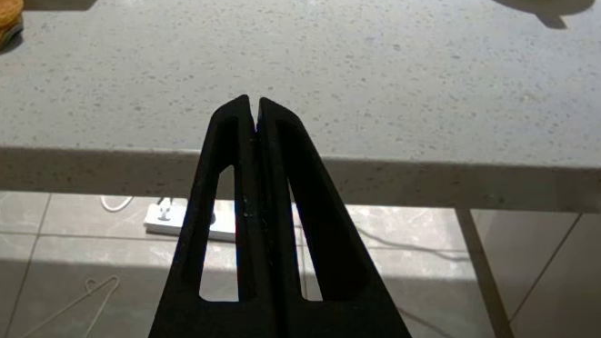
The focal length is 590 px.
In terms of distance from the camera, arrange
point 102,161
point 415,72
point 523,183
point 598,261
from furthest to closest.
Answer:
point 598,261 > point 415,72 > point 523,183 > point 102,161

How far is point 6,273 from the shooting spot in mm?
1251

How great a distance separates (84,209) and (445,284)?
34.14 inches

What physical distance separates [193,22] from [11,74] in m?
0.138

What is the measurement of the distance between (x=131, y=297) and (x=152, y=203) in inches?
10.72

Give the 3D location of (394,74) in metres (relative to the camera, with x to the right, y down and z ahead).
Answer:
(0.062, -0.065, 0.408)

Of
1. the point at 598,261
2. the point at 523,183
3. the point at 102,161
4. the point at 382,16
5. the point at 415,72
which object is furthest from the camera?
the point at 598,261

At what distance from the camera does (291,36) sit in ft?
1.408

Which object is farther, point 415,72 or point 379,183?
point 415,72

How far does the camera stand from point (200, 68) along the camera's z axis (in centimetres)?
39.0

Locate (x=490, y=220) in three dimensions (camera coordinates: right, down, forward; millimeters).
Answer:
(432, 114, 1451)

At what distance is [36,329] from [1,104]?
0.986m

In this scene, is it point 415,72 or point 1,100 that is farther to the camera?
point 415,72

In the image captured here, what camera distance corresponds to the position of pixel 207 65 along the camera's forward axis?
393 millimetres

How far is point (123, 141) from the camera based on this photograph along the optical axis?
1.082 feet

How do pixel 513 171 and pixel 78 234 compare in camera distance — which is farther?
pixel 78 234

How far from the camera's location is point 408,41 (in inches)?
17.31

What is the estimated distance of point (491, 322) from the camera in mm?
1348

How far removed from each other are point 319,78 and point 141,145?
0.432 ft

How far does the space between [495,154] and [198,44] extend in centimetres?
20.5

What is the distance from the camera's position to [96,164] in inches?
12.89

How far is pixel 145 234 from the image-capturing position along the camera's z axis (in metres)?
1.384

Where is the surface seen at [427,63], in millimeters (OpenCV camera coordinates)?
(86, -75, 423)
